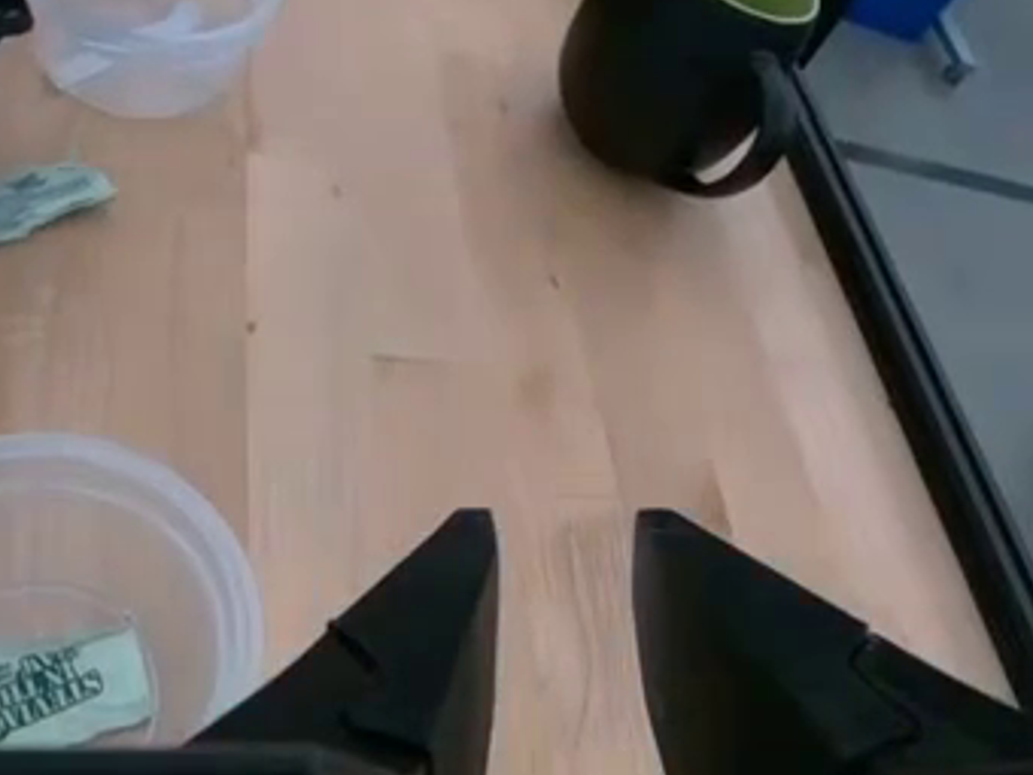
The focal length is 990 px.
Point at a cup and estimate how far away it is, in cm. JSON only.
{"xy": [712, 7], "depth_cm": 40.8}
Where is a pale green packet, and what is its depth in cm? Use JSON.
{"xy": [28, 691], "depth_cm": 25.7}
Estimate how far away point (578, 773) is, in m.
0.308
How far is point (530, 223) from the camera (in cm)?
44.6
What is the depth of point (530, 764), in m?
0.305
